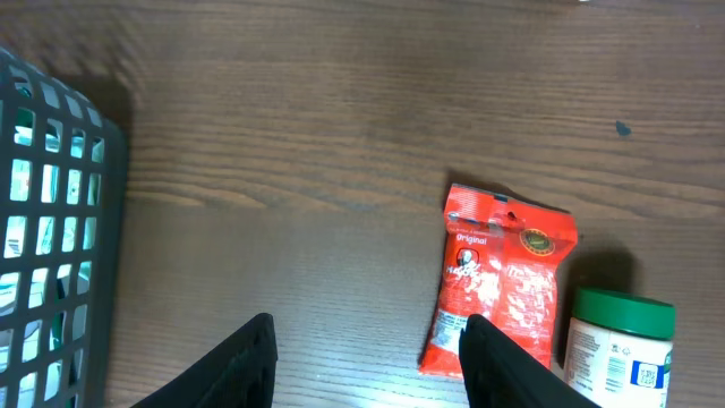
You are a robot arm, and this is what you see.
Question: Before grasping the thin red crinkly packet @ <512, 237>, does the gripper need to go left?
Answer: No

Question: What's the fingertip-to-target distance if the target is the barcode @ <617, 364>?
Answer: About 10.2 in

Question: What is the forward (approach-axis) distance from the jaw tips to the thin red crinkly packet @ <512, 237>?
Answer: About 7.5 in

